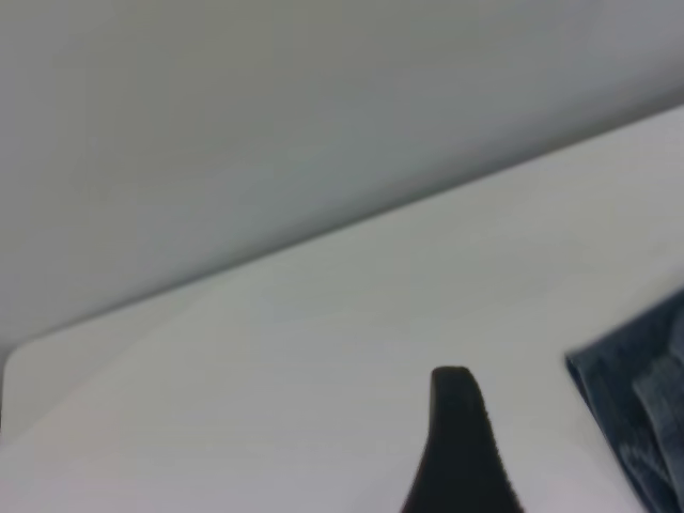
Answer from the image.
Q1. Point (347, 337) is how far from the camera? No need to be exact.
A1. 60 centimetres.

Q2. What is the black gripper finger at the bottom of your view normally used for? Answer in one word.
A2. Gripping

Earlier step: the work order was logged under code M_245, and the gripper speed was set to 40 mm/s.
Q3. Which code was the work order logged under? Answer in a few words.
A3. M_245

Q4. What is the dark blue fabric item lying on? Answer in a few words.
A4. A white, flat surface.

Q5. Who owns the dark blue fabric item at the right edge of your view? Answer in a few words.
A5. Can't tell from the photo.

